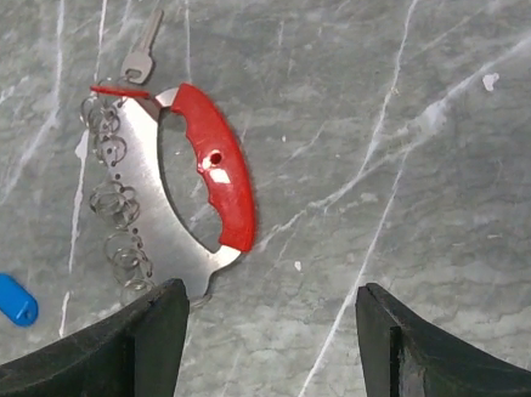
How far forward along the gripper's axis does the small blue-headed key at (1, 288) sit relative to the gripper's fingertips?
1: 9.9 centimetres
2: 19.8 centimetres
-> 1: 9.9 centimetres
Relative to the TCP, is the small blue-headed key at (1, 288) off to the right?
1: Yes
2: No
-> 2: No
